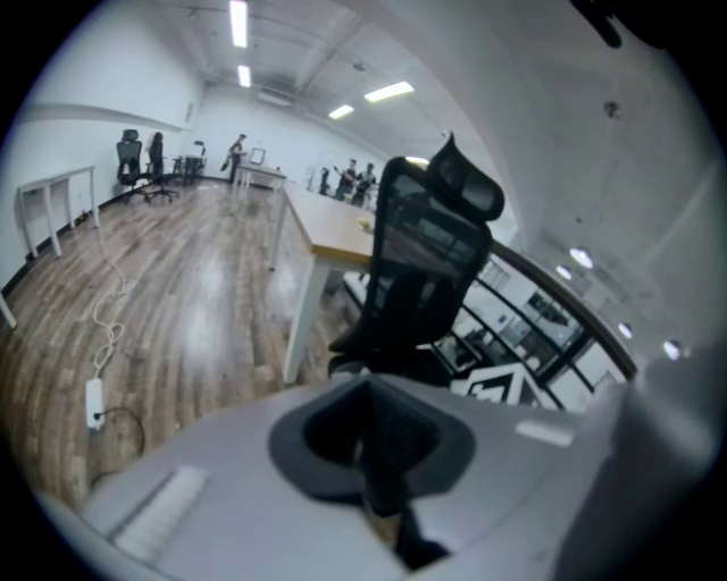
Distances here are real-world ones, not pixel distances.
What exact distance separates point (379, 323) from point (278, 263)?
4.993 ft

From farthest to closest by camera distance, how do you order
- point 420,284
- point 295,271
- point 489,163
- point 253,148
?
point 253,148, point 489,163, point 295,271, point 420,284

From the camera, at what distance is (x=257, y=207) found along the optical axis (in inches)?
111.76

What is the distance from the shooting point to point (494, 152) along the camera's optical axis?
1.425 meters

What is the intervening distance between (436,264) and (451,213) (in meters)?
0.157

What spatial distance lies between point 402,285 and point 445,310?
25.5 cm

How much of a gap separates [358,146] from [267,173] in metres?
3.809

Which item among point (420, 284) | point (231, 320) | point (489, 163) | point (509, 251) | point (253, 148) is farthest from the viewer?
point (253, 148)

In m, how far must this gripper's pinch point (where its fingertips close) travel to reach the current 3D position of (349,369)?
0.201

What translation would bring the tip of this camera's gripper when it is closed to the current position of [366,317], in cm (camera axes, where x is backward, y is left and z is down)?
(-32.1, 0.4, 1.3)

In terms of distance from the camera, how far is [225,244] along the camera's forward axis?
1482 mm

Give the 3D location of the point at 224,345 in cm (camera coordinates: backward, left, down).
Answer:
(-75.0, 76.3, 29.6)

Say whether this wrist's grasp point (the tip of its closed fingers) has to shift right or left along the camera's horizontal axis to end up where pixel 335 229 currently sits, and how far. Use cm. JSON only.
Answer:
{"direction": "left", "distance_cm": 10.3}

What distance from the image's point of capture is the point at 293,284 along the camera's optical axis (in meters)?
1.457

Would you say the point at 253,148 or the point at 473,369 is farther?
the point at 253,148

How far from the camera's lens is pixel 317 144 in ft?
13.256

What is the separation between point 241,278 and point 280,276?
34.1 cm

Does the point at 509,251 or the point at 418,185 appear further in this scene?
the point at 509,251

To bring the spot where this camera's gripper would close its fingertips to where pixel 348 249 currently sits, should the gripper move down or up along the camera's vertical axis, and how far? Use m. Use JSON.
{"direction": "up", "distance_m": 0.160}

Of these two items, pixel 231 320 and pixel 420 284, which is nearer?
pixel 420 284

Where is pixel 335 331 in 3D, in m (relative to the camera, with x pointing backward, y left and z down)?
(-1.204, 0.212, 0.296)

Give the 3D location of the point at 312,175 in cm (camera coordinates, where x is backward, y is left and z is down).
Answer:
(-454.3, 159.8, -357.6)

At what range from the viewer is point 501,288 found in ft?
14.219

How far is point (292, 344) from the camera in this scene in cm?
57.7

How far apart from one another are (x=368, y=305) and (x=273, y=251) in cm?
132.8

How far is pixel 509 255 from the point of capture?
0.714 m

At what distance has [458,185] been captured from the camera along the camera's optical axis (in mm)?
404
